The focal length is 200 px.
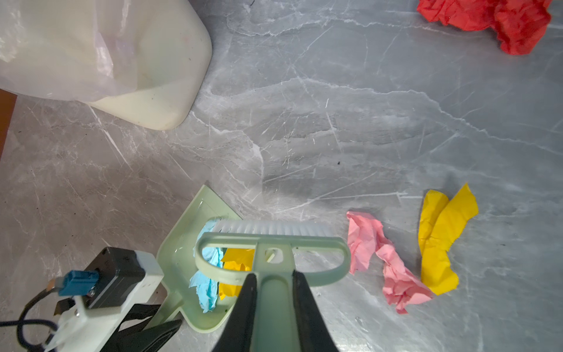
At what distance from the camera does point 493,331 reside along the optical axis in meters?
0.158

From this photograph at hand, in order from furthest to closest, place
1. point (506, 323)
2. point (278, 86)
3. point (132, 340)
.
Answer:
1. point (278, 86)
2. point (132, 340)
3. point (506, 323)

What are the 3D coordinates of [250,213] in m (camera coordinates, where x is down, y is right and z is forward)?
(0.052, -0.030, 0.249)

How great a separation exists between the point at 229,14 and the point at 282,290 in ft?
1.301

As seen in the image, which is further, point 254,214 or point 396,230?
point 254,214

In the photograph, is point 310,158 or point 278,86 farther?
point 278,86

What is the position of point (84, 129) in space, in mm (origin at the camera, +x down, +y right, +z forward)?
(-79, -395, 412)

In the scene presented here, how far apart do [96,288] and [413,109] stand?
32.6cm

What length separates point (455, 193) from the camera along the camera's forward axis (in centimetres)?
18.4

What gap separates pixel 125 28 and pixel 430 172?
33.1 cm

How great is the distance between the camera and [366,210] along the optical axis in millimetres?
206

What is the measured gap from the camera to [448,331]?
16.7 cm

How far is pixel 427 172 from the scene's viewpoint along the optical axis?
195mm

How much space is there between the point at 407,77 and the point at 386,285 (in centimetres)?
20.5

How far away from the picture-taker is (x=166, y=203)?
11.71 inches

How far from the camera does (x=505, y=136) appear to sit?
7.10 inches

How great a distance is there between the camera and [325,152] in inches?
9.17

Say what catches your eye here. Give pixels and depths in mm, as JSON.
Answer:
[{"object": "brush", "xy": [271, 242], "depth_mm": 118}]
